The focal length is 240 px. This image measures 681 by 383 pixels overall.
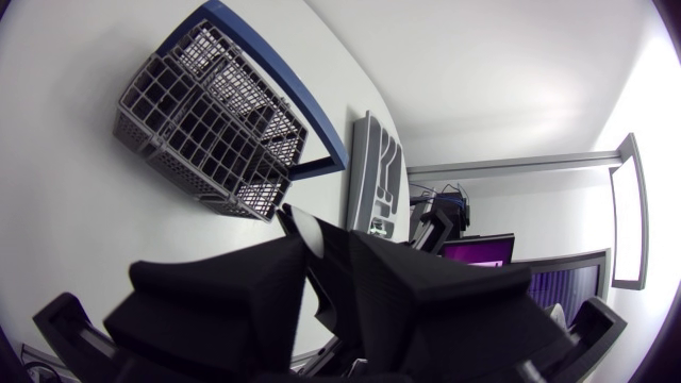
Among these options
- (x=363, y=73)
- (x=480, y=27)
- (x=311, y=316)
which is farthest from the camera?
(x=363, y=73)

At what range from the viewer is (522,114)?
0.819 meters

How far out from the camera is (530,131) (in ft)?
2.985

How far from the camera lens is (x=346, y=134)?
2.192 ft

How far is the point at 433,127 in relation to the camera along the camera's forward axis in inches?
43.39

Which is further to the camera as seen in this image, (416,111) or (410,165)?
(410,165)

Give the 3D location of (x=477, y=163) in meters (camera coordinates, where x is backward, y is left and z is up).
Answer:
(-0.931, -0.651, 0.045)

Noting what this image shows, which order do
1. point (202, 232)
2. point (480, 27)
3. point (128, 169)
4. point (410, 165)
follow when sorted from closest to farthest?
point (128, 169), point (202, 232), point (480, 27), point (410, 165)

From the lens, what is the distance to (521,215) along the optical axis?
1.696 metres

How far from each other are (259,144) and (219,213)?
0.454 feet

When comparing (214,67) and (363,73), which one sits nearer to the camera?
(214,67)

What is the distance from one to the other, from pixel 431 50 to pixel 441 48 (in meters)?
0.035

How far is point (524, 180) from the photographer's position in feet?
5.127

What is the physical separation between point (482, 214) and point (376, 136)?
1.864 meters

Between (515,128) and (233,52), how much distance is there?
123.9cm

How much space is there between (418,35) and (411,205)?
1.226 meters

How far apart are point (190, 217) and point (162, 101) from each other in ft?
0.596

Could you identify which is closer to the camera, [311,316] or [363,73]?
[311,316]

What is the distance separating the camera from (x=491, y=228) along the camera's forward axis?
1.860 metres

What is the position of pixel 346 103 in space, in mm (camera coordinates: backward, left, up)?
(-683, -46, 204)

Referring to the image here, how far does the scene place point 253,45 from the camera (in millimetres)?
154

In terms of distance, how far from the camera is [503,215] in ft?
5.959

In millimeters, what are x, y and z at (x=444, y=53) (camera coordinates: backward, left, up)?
(-667, -377, 398)
